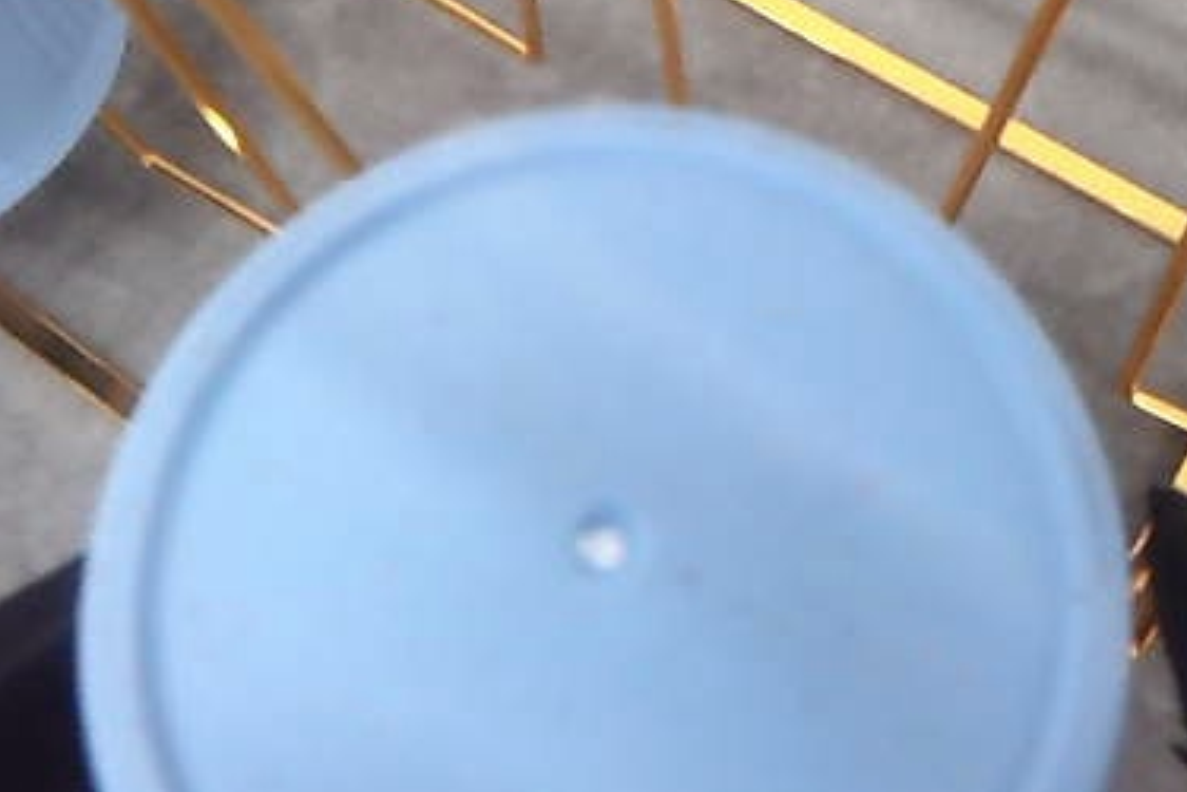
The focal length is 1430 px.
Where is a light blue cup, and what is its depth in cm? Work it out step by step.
Position in the image: (606, 552)
Endpoints: (93, 536), (1122, 536)
Size in pixels = 1122 - 93 = 1029 px
True size ≈ 6.0 cm
Distance = focal length · true size / size in pixels = 1430 · 6.0 / 1029 = 8.3 cm
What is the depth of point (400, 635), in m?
0.082
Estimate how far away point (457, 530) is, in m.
0.085
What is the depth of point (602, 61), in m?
0.263
